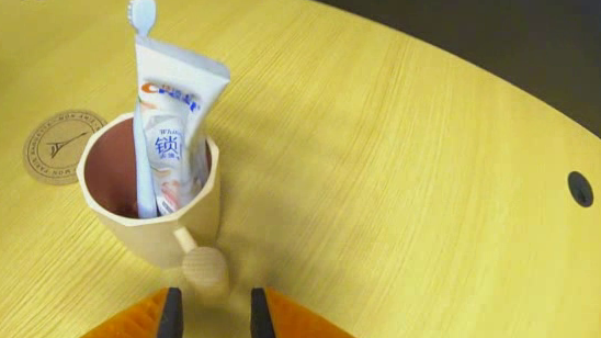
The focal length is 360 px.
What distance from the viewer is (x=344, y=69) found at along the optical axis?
1.164 feet

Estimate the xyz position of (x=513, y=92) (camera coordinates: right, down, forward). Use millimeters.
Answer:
(279, -97, 379)

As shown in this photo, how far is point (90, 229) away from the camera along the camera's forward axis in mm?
224

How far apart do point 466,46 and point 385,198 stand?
265mm

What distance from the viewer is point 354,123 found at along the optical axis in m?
0.315

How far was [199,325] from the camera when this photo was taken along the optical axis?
20.3 cm

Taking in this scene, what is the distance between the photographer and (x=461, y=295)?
0.780ft

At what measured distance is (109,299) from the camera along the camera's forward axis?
0.656ft

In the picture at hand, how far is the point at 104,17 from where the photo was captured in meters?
0.368

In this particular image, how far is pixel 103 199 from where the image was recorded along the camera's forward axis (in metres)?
0.170

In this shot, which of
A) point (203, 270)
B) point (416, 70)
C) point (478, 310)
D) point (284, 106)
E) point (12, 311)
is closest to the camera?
point (203, 270)

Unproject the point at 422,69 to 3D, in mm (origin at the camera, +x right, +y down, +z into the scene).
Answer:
(146, -122, 374)

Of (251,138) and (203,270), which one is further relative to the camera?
(251,138)

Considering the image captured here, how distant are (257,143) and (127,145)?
12.3 centimetres

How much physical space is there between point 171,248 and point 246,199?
8.5 cm

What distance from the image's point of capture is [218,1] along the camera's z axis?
40.6cm

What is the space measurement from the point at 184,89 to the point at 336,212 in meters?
0.173

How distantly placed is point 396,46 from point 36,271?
0.446 meters

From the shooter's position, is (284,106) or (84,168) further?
(284,106)

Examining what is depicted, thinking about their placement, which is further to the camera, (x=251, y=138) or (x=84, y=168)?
(x=251, y=138)

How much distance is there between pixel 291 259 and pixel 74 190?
0.181m

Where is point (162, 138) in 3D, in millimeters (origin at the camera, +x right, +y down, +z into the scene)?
(-61, -15, 146)

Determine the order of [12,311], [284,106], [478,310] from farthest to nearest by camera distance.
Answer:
[284,106], [478,310], [12,311]
